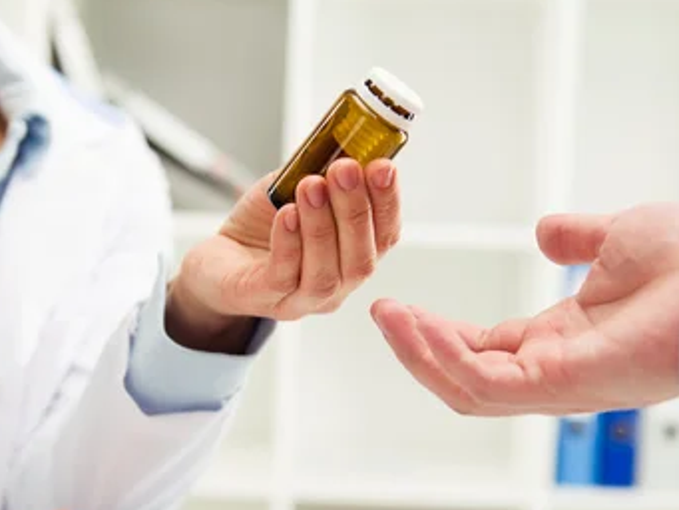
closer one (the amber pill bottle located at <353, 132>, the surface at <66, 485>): The amber pill bottle located at <353, 132>.
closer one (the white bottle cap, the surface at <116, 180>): The white bottle cap.
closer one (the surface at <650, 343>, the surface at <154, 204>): The surface at <650, 343>.
